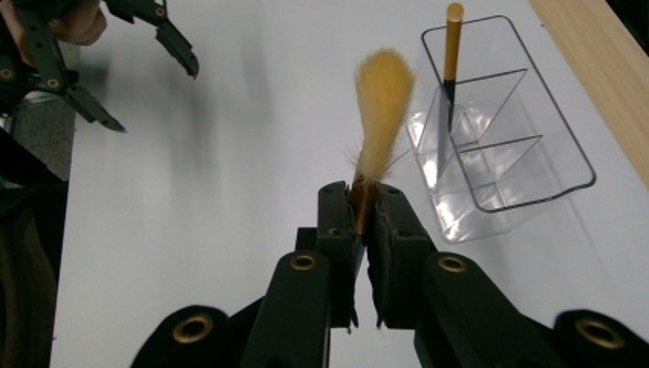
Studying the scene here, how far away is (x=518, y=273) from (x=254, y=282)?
0.209 meters

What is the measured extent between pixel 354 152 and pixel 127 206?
21.7 centimetres

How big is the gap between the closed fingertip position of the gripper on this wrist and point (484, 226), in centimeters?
15.6

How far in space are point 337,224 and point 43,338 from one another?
1.452 feet

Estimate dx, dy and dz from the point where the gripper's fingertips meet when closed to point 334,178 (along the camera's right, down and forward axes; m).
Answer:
(0.000, -0.012, 0.189)

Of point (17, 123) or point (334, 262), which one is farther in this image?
point (17, 123)

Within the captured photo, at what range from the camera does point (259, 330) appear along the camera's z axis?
5.3 cm

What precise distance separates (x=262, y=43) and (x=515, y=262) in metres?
0.329

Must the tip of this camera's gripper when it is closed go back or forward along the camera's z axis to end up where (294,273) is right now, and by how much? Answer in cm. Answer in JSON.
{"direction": "back", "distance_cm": 4.5}

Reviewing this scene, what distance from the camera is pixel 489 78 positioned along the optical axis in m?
0.215

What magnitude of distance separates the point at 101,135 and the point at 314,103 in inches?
8.69

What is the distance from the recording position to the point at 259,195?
30.2cm

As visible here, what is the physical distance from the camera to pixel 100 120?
237mm

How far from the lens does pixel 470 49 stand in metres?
0.245

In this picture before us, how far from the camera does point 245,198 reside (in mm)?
302

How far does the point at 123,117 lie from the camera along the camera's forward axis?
1.136 ft

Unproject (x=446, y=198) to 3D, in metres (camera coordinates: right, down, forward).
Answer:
(0.091, 0.011, 0.248)

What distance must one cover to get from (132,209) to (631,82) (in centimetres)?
51.1

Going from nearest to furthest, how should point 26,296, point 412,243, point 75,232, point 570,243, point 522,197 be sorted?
point 412,243 → point 522,197 → point 570,243 → point 75,232 → point 26,296

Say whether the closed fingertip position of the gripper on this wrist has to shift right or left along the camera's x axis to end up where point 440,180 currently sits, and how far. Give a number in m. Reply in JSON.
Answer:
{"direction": "right", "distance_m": 0.078}

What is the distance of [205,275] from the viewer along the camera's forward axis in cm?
27.9

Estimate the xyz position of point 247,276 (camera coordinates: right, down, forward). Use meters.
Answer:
(-0.064, 0.077, 0.276)

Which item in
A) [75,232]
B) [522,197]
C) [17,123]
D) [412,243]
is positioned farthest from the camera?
[17,123]

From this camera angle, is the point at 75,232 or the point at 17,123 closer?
the point at 75,232

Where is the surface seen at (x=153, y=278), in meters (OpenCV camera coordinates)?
(-0.145, 0.080, 0.282)

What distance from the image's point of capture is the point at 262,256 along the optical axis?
0.281 m
